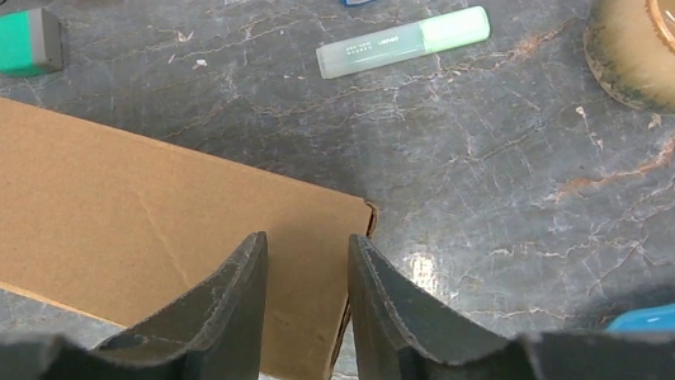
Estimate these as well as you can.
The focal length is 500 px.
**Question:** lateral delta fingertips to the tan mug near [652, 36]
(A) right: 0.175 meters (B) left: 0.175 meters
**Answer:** A

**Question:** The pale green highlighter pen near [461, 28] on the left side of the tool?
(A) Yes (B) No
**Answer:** B

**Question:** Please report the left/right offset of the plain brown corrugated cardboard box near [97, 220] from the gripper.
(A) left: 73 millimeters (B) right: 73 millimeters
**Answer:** A

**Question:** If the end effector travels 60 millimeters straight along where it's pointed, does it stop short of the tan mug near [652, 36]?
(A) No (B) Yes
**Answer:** B

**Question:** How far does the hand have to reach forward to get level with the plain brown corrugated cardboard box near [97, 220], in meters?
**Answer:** 0.018 meters.

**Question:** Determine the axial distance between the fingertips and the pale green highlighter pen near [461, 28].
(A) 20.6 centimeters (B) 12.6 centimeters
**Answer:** A

